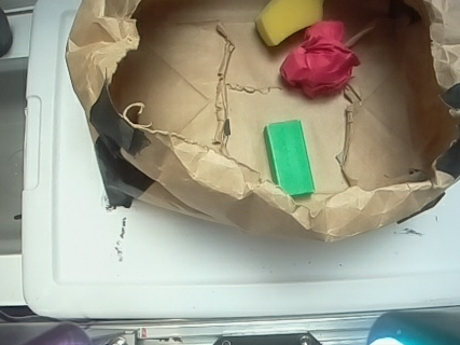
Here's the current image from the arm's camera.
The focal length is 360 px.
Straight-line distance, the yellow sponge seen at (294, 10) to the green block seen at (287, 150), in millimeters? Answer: 114 millimeters
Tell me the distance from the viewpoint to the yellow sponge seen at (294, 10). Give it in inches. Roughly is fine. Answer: 11 inches
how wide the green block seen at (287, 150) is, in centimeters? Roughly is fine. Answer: 3 centimeters
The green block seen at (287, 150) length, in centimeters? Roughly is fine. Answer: 6 centimeters
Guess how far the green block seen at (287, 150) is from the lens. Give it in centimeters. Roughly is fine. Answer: 29 centimeters
